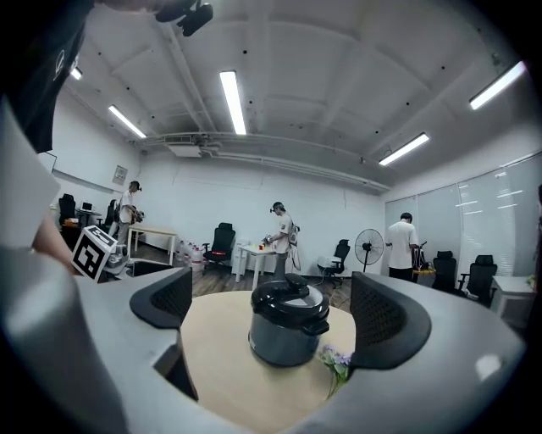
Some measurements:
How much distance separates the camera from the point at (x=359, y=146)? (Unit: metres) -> 3.04
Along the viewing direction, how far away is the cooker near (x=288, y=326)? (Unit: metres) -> 0.26
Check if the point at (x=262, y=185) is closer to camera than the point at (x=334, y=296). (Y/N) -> N
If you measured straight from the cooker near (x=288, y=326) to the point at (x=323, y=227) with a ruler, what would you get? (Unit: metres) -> 3.36
